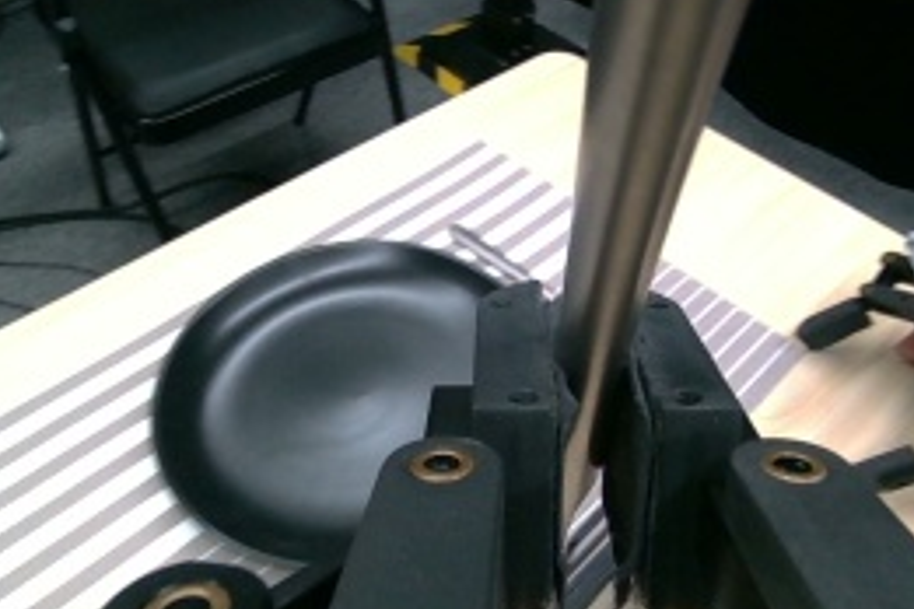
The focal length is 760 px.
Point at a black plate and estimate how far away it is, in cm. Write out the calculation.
Pixel: (313, 355)
Endpoints: (206, 521), (405, 245)
Apparent span = √((405 − 206)² + (521 − 245)²) = 340 px
Real span ≈ 19.4 cm
Distance from the camera = focal length × real span / apparent span = 760 × 19.4 / 340 = 43.4 cm
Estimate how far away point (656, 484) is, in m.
0.081
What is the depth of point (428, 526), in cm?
6.2
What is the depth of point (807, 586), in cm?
5.7
